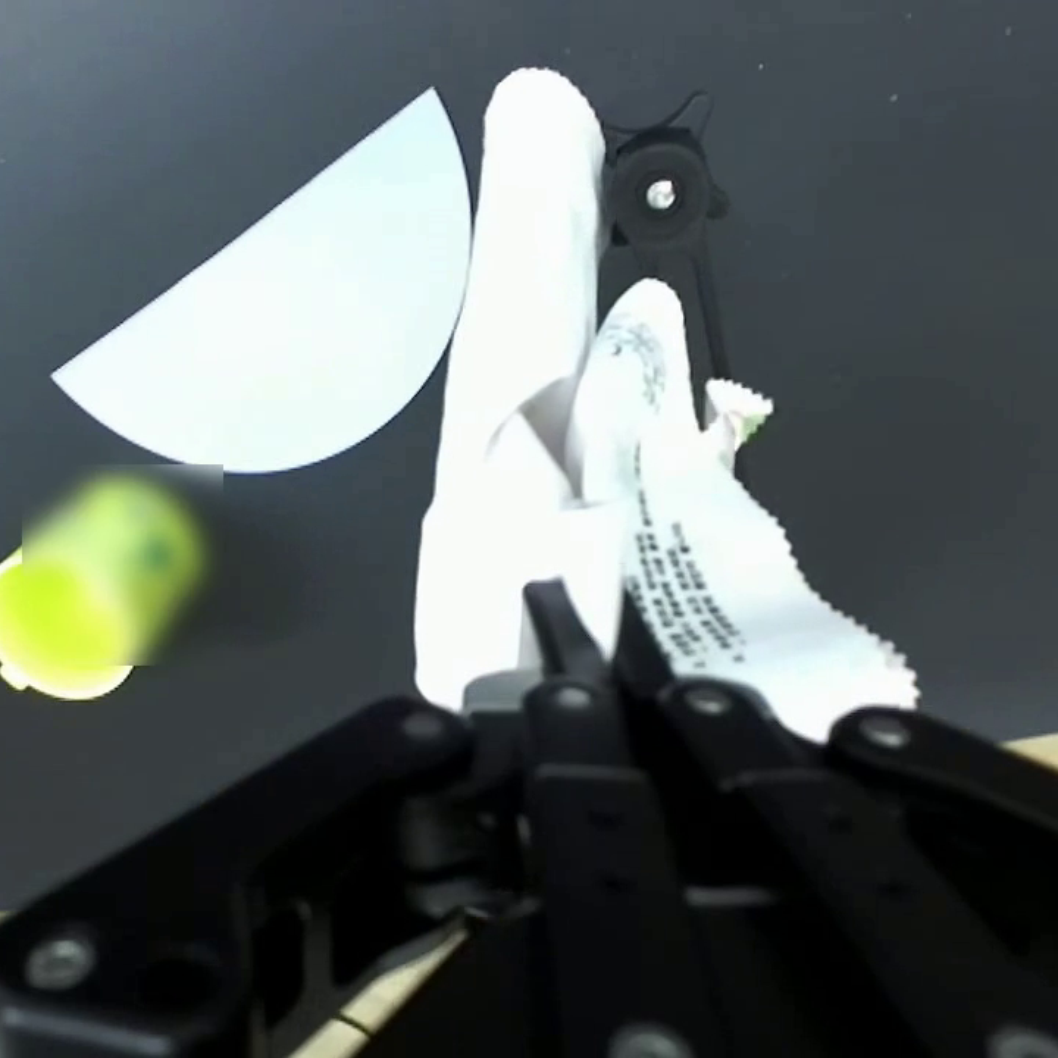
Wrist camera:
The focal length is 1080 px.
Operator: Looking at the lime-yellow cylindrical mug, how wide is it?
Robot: 8.5 centimeters.
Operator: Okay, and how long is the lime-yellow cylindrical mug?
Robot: 13.6 centimeters.
